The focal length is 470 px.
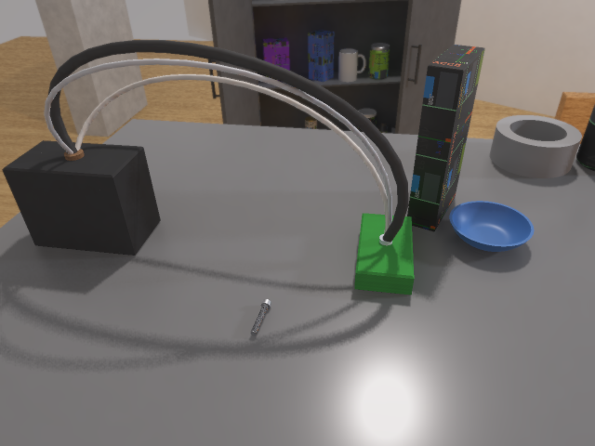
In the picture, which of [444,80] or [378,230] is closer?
[444,80]

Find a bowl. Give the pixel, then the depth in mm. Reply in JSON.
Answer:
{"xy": [491, 226], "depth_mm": 557}

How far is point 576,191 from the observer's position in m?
0.623

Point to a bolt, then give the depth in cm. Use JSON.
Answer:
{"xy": [259, 319], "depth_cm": 43.9}

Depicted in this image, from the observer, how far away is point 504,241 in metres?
0.533

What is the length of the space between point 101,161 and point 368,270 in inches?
11.99

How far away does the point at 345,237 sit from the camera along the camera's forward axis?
0.552 meters

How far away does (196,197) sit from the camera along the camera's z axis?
2.079 ft

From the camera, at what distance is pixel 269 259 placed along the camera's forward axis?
521 millimetres

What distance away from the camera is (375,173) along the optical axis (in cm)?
46.9

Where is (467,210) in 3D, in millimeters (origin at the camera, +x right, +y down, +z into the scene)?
(205, -15, 562)

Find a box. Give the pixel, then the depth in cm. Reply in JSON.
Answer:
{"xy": [443, 133], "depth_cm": 48.8}

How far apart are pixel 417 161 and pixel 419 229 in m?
0.089

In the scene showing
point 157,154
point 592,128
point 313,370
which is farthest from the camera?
point 157,154

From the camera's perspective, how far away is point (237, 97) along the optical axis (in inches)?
64.75

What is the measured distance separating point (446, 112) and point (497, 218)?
162 millimetres

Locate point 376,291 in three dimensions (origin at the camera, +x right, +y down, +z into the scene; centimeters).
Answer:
(8.0, 6.9, 47.3)

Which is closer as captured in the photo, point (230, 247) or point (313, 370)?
point (313, 370)

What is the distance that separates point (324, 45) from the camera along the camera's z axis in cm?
184.7

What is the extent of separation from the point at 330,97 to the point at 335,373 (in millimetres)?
236
